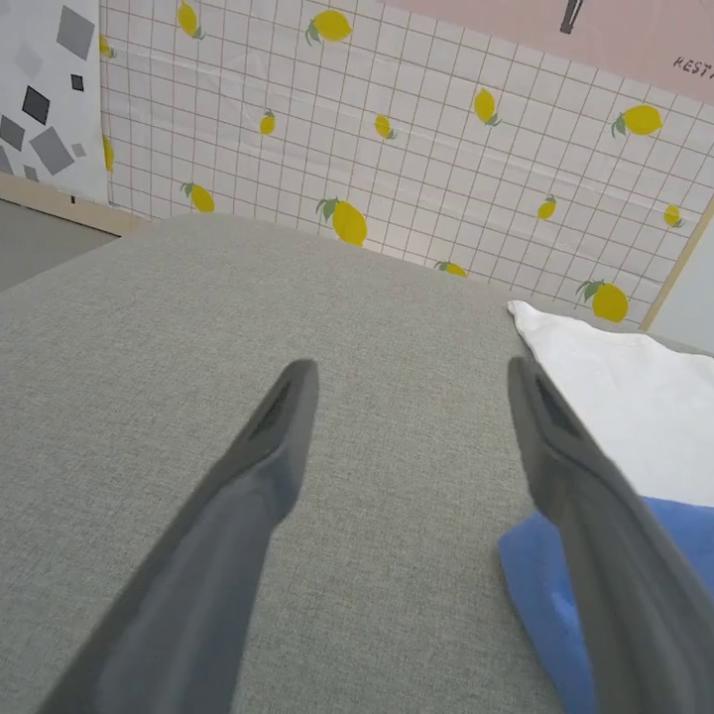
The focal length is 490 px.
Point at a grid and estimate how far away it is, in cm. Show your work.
Location: (450, 184)
Endpoints: (101, 73), (704, 209)
Size in the image = sqrt((704 - 101)^2 + (209 - 73)^2) = 618 px
Physical size: about 126.2 cm
Depth = focal length * physical size / size in the image = 490 * 126.2 / 618 = 100.1 cm
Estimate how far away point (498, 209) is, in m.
1.005
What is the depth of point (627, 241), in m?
0.990
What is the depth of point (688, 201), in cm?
93.4
